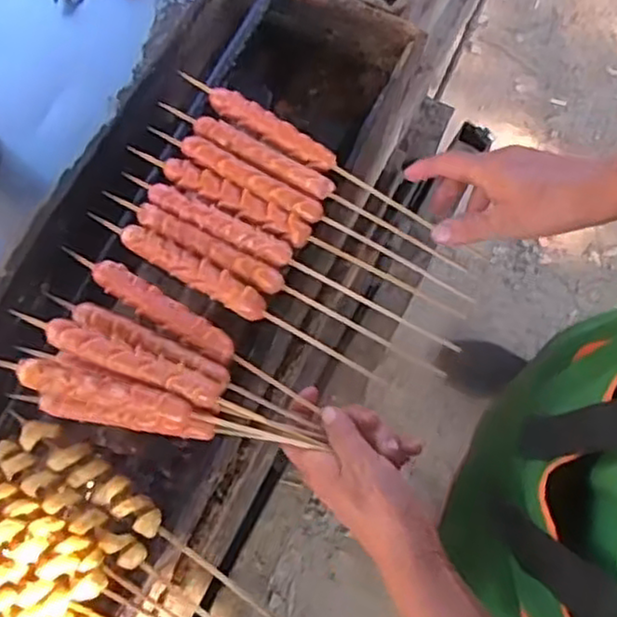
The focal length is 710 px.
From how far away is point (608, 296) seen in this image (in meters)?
1.325

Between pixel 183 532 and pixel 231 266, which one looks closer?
pixel 231 266

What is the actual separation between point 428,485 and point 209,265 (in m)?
0.837

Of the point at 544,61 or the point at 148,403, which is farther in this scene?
the point at 544,61

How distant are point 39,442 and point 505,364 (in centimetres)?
94.3

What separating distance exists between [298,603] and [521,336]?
0.621 meters

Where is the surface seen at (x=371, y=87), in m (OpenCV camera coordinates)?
(0.059, -0.207, 0.653)

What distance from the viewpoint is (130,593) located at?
0.489m

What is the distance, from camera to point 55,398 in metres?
0.496

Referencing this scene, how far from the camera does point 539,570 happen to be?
1.439ft

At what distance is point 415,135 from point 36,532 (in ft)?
1.973

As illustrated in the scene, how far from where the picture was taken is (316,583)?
1239 millimetres

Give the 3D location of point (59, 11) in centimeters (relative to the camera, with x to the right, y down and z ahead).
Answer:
(-22.2, -26.4, 62.3)

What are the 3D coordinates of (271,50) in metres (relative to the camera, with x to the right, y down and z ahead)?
(-0.036, -0.247, 0.668)

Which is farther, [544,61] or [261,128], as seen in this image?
[544,61]

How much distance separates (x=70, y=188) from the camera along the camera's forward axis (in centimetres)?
57.3

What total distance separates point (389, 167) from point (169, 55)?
11.37 inches

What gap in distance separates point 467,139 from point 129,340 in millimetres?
528

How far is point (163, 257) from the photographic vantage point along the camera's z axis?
53.0 cm

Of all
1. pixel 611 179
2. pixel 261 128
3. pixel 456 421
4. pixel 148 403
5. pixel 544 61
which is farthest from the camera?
pixel 544 61

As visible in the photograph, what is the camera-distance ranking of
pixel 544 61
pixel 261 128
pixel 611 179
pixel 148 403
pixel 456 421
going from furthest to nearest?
1. pixel 544 61
2. pixel 456 421
3. pixel 261 128
4. pixel 148 403
5. pixel 611 179

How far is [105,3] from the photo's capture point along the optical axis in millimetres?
633

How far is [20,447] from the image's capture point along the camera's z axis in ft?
1.644
